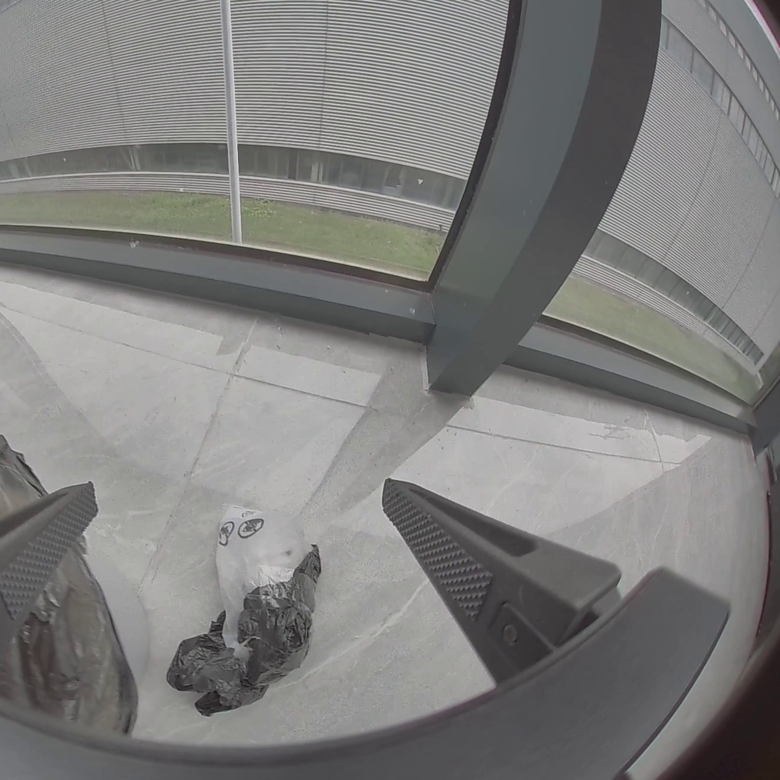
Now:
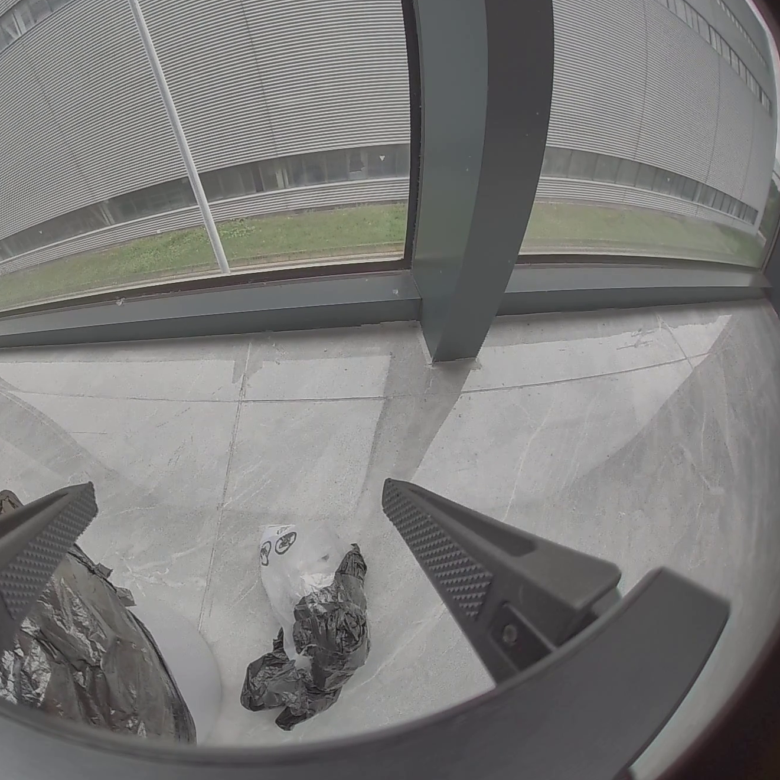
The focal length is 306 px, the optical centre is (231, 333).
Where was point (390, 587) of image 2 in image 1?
[337, 596]
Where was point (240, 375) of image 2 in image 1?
[238, 348]
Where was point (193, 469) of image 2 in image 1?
[169, 430]
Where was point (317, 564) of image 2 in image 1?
[279, 557]
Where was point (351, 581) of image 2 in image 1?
[306, 582]
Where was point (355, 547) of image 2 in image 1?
[315, 548]
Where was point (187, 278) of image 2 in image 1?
[209, 239]
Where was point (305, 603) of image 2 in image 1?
[258, 594]
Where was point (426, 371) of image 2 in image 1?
[420, 396]
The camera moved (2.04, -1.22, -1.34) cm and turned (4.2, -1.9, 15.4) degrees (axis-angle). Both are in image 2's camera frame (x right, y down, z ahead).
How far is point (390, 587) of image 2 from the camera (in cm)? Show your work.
Match in image 1: (337, 596)
Lens distortion: too large to triangulate
Depth by eye: about 21.4 cm
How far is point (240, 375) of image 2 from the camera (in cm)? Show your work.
Match in image 1: (238, 348)
Lens distortion: small
With the camera's turn undone = (238, 348) rotated by (-4.2, 1.9, -15.4) degrees = (255, 367)
Disparity in x = 255 - 240 = 15 px
Pixels from centre = 255 - 231 = 24 px
Depth = (focal length * move right - pixels from centre * move ahead) / disparity = (306 * 2.04 - 24 * (-1.34)) / 15 = (624.24 - (-32.16)) / 15 = 656.4 / 15 = 43.8 cm
